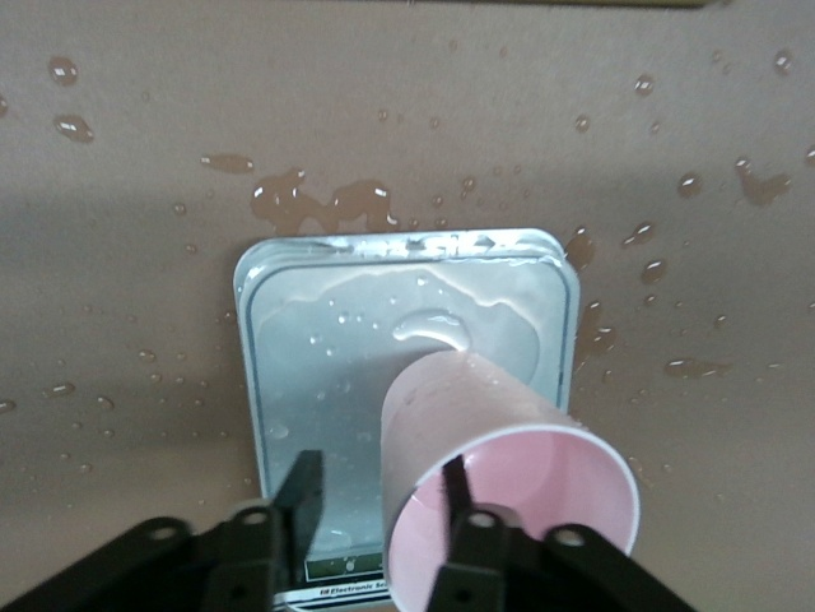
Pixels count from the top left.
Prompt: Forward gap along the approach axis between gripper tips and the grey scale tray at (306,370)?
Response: 42mm

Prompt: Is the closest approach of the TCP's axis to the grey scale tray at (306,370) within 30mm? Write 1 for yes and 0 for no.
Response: 0

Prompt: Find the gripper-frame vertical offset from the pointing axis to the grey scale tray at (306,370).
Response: up: 35mm

